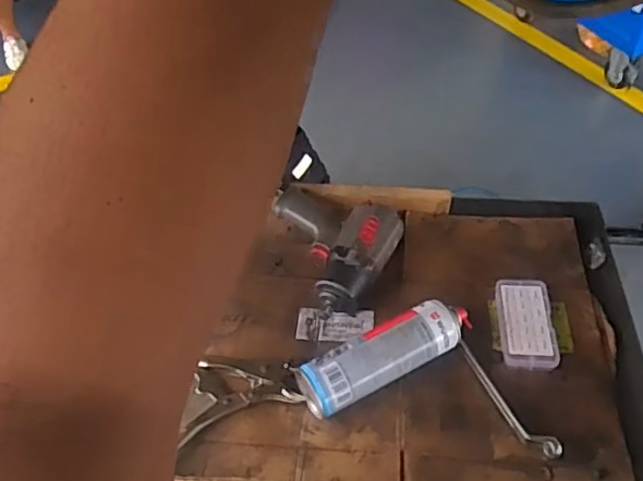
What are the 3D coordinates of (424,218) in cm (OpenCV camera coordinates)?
(15.6, -3.4, 94.8)

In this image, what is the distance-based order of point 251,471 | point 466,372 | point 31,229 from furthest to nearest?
point 466,372 > point 251,471 > point 31,229

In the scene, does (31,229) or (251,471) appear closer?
(31,229)

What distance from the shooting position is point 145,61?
167 mm

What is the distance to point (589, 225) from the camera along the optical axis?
905 millimetres

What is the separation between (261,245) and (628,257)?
52.0cm

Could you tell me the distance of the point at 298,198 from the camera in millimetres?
912

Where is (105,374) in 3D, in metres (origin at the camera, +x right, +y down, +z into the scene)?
(-0.058, 0.036, 0.169)

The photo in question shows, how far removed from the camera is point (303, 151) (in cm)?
171.0

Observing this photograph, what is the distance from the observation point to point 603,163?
2428mm

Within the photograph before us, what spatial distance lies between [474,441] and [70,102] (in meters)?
0.66

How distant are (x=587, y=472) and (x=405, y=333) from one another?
0.25 m

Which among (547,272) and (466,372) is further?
(547,272)

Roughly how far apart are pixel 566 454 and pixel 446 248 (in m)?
0.33

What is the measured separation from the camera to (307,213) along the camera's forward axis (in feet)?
2.95

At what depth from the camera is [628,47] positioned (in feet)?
8.40

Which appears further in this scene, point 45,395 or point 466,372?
point 466,372

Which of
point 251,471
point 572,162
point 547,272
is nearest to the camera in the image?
point 251,471

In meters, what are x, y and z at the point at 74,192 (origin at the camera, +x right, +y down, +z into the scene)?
(-0.063, -0.012, 0.159)

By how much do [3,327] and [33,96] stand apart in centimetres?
6.1

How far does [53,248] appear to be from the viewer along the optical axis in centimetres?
15.8

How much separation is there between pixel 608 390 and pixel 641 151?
6.300 ft

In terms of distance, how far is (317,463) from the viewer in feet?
2.30
